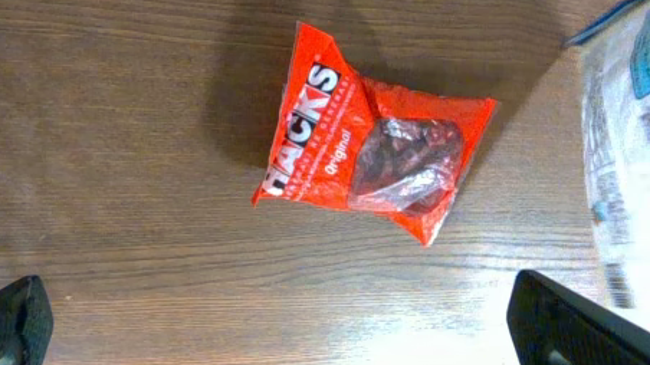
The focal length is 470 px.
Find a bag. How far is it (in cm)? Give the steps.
Position in the image: (376, 141)
Opposite edges: (279, 114), (467, 164)
Size in pixels = sqrt((467 - 279)**2 + (164 - 114)**2) = 195 px
Actual size ~ 13.3 cm
Distance = focal length * actual size / size in pixels = 470 * 13.3 / 195 = 32.1 cm
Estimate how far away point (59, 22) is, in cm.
29.3
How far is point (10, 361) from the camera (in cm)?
8.5
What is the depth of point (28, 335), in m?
0.089
